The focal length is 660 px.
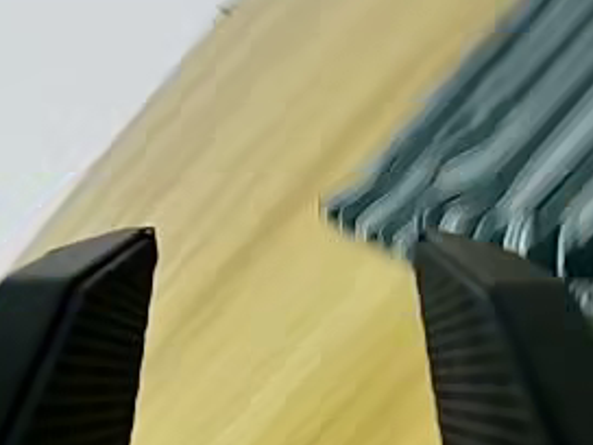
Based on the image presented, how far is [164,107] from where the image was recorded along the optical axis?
0.698m

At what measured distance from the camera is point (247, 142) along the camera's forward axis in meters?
0.481

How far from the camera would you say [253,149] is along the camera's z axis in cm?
46.6

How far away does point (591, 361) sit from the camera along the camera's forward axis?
6.7cm

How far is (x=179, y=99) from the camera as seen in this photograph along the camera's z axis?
26.66 inches

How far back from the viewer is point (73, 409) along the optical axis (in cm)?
6.7

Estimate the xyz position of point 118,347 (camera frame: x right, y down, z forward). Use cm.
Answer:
(-2.2, 1.5, 8.1)

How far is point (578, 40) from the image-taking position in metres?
0.280

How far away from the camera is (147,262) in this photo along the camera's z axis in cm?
9.2

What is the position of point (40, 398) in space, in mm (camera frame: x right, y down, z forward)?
(-23, 16, 60)

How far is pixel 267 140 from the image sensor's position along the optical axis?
457 millimetres
